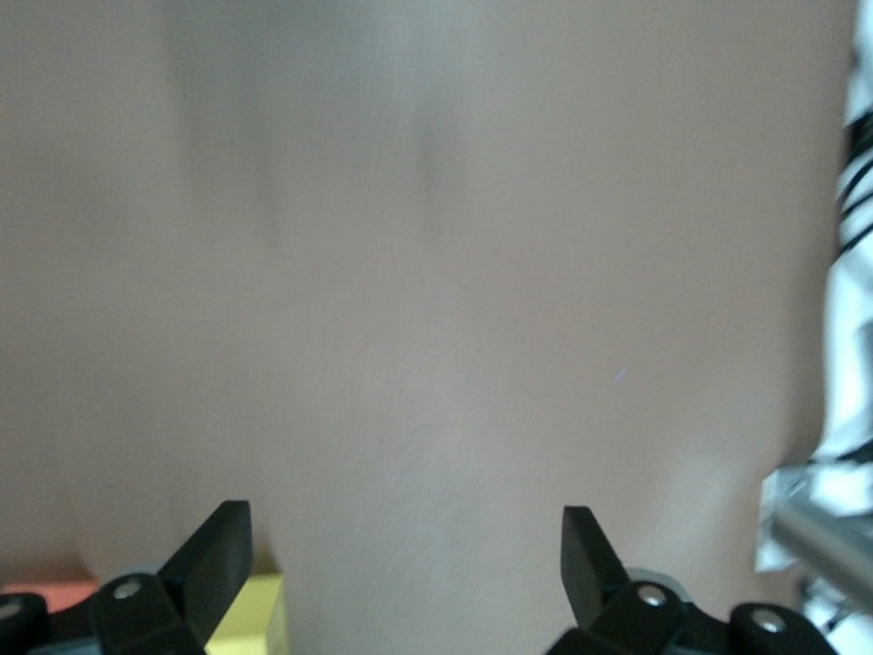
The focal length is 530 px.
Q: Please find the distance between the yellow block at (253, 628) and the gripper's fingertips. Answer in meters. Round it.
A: around 0.22 metres
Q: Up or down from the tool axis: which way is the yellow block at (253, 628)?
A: down
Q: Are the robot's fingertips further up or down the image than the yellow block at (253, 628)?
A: up
